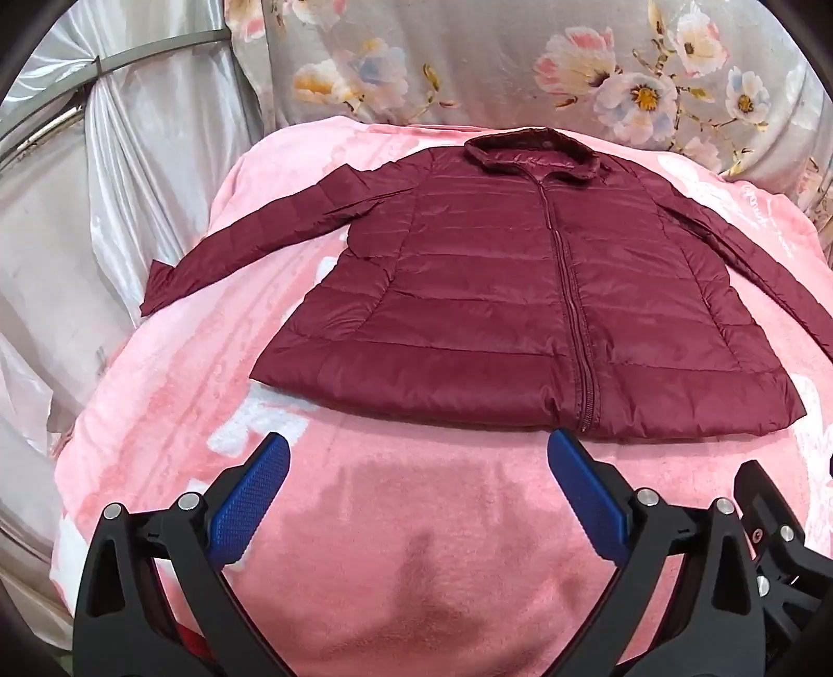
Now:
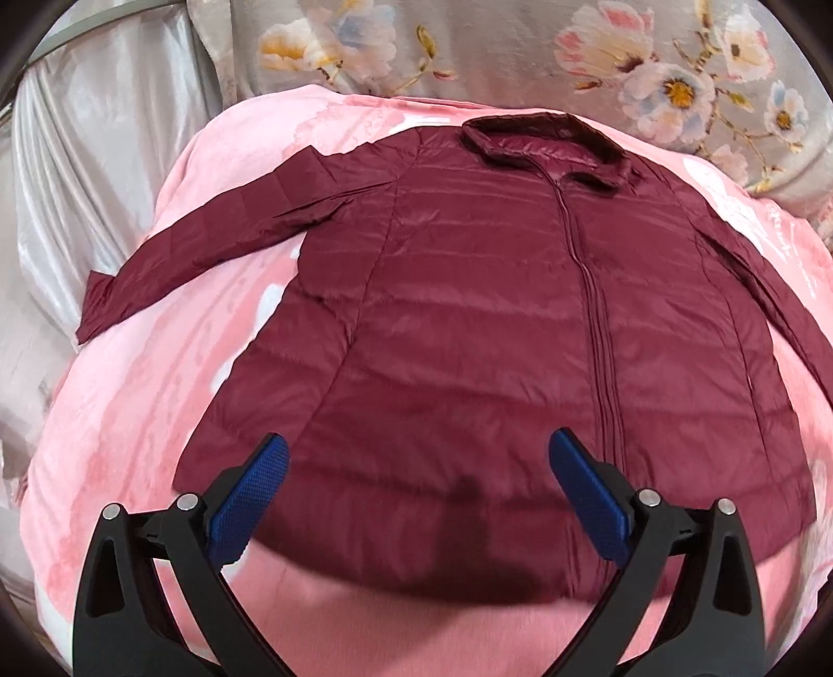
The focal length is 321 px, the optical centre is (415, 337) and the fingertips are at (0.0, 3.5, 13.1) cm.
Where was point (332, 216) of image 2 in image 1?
[369, 212]
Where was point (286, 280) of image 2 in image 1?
[338, 252]
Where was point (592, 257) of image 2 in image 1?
[564, 226]
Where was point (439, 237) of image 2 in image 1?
[450, 220]
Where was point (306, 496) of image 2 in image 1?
[363, 357]
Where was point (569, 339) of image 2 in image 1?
[542, 269]
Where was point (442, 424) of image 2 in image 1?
[456, 314]
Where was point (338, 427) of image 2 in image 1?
[385, 322]
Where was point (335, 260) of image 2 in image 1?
[375, 237]
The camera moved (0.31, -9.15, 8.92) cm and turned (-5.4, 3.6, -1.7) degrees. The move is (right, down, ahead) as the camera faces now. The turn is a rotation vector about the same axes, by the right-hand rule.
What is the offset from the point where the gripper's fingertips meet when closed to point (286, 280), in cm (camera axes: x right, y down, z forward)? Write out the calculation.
Same point in image 1: (338, 252)
Lens distortion: small
Corrected for the turn = (338, 252) rotated by (5.4, -3.6, 1.7) degrees = (317, 214)
Shift in y = 214 − 280 = -66 px
Pixels from centre = 214 − 337 = -123 px
Depth = (focal length × move down − pixels from centre × move ahead) / shift = (321 × (-9.15) − (-123) × 8.92) / (-66) = (-2937.15 − (-1097.16)) / (-66) = -1839.99 / (-66) = 27.9 cm
Right of the camera ≈ -12.1 cm
Down from the camera ≈ -5.4 cm
Offset = (right, down, depth) − fingertips = (-12.1, -5.4, 27.9) − (0.0, 3.5, 13.1) = (-12.1, -8.9, 14.8) cm
Between the fingers? no
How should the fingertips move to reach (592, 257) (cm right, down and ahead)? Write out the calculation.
Same point in image 1: (564, 226)
Lens distortion: too large to triangulate
Depth by eye ≈ 26.1 cm
Right of the camera ≈ 16.5 cm
Down from the camera ≈ -7.5 cm
Offset = (right, down, depth) − fingertips = (16.5, -7.5, 26.1) − (0.0, 3.5, 13.1) = (16.5, -11.0, 13.0) cm
Between the fingers? no
